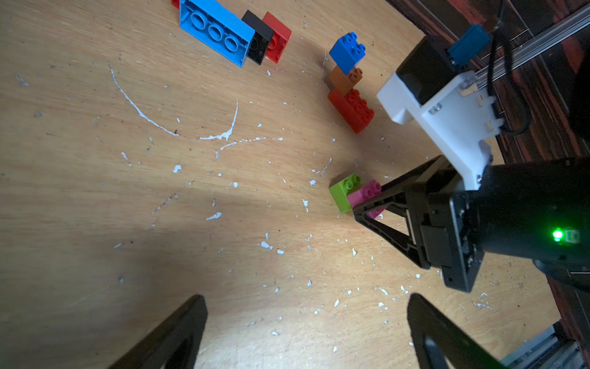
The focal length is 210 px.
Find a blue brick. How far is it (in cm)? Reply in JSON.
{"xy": [348, 50], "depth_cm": 23.6}
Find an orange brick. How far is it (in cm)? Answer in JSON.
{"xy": [345, 78], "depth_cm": 25.7}
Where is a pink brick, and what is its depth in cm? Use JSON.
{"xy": [367, 191], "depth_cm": 20.4}
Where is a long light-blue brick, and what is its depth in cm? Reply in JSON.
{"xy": [214, 31], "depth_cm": 20.3}
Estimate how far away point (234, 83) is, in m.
0.215
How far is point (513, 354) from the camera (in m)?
0.336
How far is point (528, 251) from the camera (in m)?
0.115
